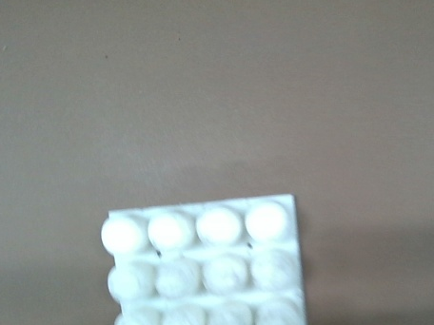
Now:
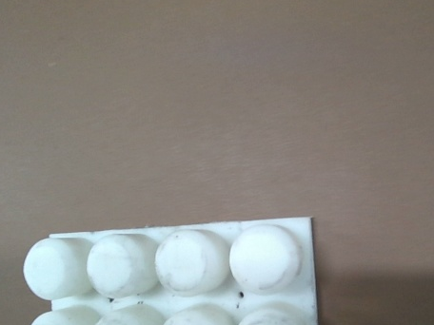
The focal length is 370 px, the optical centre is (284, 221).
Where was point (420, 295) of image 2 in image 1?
out of view
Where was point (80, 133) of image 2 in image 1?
out of view
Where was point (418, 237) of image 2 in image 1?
out of view
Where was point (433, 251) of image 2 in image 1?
out of view
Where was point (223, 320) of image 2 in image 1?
moved
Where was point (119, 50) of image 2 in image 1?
out of view
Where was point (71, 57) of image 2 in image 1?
out of view
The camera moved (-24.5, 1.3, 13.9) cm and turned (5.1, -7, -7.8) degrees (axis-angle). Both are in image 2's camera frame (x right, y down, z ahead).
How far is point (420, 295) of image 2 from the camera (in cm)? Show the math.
In image 1: out of view, so can't triangulate
Estimated depth ≈ 15.3 cm
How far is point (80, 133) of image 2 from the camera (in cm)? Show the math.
In image 1: out of view, so can't triangulate
Estimated depth ≈ 18.9 cm
